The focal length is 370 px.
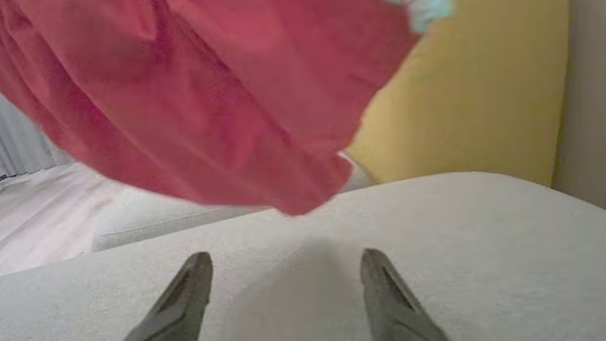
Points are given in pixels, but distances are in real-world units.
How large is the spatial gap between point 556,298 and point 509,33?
0.50 meters

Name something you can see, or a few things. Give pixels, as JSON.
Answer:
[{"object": "garment", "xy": [176, 62]}]

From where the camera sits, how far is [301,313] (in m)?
0.27

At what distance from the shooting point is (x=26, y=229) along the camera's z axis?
1820 mm

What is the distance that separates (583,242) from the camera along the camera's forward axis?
0.32m

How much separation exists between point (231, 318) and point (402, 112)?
50.9cm

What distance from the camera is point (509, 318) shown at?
0.794 ft

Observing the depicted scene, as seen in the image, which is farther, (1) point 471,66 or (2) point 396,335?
(1) point 471,66

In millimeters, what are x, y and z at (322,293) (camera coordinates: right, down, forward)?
(16, 100, 289)

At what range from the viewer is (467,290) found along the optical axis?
274 millimetres

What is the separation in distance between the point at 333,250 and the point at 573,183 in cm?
58.5

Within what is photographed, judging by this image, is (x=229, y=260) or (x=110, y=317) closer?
(x=110, y=317)

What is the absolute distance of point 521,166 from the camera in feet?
2.29

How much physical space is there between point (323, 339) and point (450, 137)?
50.9 cm

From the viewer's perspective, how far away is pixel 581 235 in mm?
334

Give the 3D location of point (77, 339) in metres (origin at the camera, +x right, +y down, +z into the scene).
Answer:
(-0.186, 0.137, 0.273)

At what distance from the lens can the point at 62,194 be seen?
2400 mm

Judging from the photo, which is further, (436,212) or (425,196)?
(425,196)
